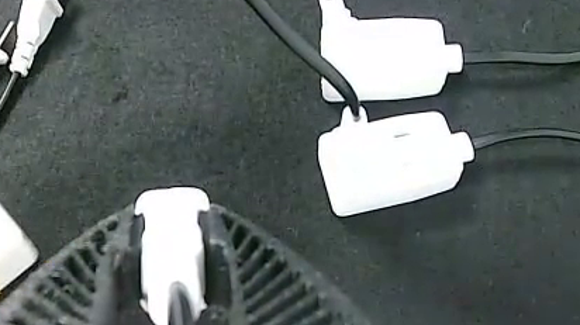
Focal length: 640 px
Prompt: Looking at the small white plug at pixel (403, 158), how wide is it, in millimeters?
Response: Around 32 mm.

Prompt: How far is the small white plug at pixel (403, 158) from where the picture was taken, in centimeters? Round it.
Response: Around 23 cm.

